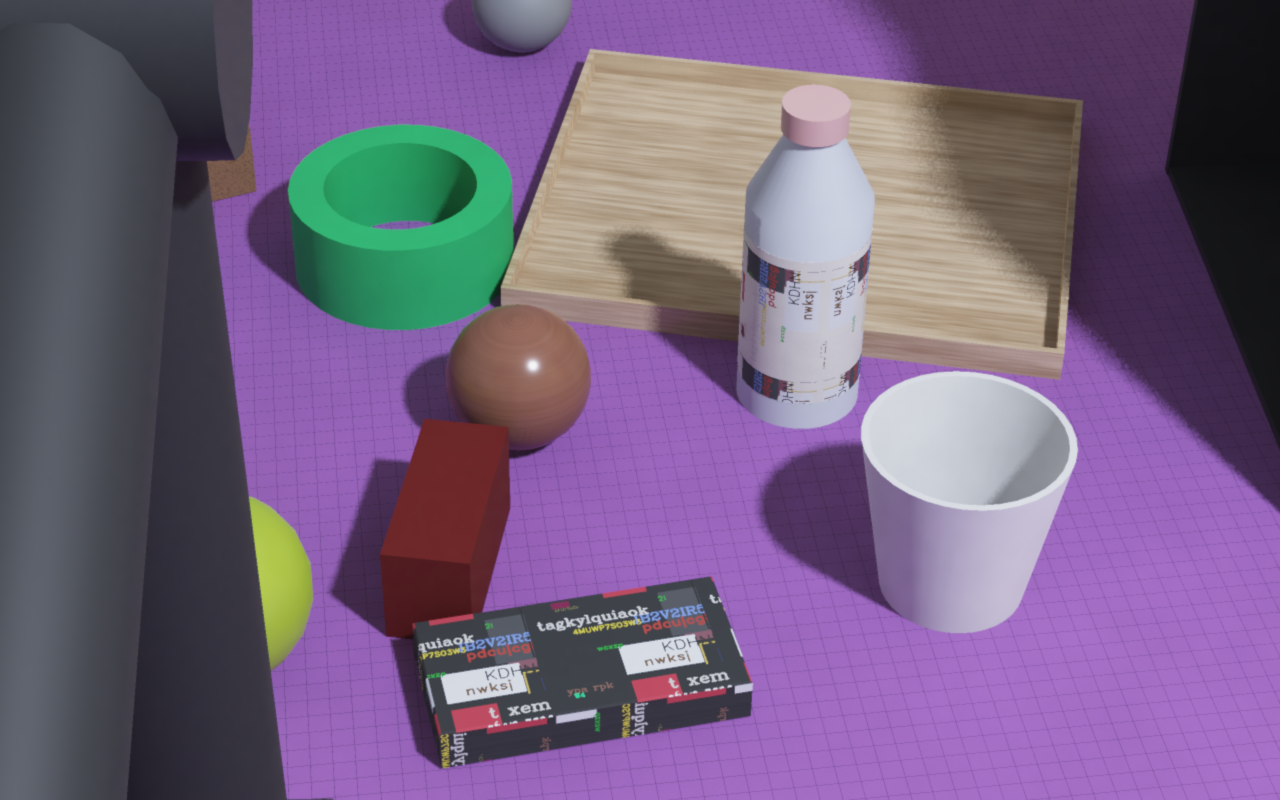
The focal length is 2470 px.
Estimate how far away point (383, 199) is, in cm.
126.9
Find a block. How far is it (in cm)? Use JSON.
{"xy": [446, 525], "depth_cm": 102.8}
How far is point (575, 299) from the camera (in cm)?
120.6
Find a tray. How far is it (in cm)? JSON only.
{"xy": [693, 156], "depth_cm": 132.5}
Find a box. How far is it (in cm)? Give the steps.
Location: (580, 671)
Opposite edges: (424, 696), (737, 644)
Span in the image = sqrt((737 - 424)**2 + (696 - 644)**2) = 317 px
Actual span ~ 13.0 cm
Distance = focal length * actual span / span in the image = 2470 * 13.0 / 317 = 101.3 cm
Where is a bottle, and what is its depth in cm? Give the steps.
Location: (805, 268)
Opposite edges: (743, 251), (869, 261)
Span in the image = sqrt((869 - 743)**2 + (261 - 251)**2) = 126 px
Actual span ~ 5.7 cm
Distance = focal length * actual span / span in the image = 2470 * 5.7 / 126 = 111.7 cm
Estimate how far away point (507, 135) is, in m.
1.344
